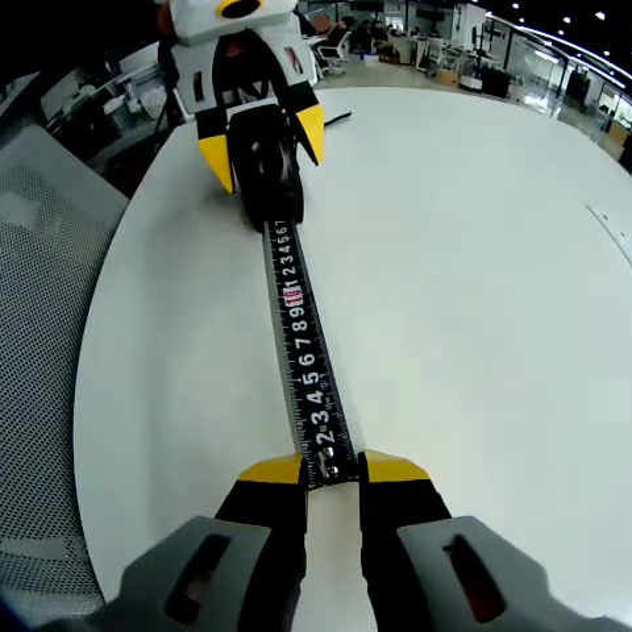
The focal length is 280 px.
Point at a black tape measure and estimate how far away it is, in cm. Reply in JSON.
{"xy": [312, 400], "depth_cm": 12.5}
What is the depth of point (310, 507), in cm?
11.5
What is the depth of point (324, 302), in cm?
17.2
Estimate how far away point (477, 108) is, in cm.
39.4
